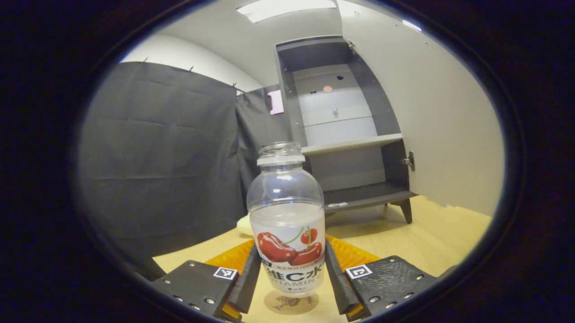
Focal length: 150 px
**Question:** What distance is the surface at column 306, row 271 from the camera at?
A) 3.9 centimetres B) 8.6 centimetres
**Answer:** B)

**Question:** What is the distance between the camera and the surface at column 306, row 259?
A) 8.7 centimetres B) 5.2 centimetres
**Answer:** A)

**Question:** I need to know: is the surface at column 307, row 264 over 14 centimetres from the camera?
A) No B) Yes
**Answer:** A)

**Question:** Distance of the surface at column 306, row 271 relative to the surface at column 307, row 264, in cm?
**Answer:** 0.9 centimetres

